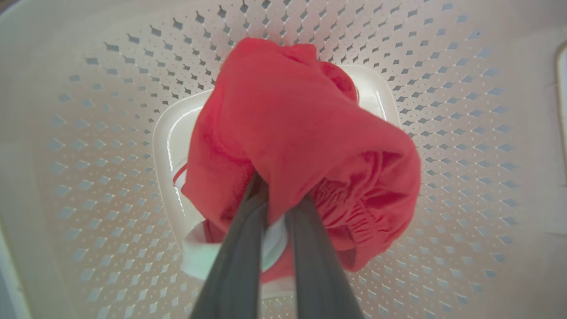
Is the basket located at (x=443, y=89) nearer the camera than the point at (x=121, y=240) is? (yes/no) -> No
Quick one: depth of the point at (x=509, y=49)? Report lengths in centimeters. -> Approximately 12.9 cm
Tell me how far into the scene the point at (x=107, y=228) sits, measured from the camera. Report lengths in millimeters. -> Approximately 138 mm
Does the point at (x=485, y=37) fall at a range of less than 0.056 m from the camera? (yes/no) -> No
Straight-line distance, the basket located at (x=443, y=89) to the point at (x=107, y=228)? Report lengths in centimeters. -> Approximately 27.9 cm
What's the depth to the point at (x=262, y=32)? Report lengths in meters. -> Approximately 0.148 m
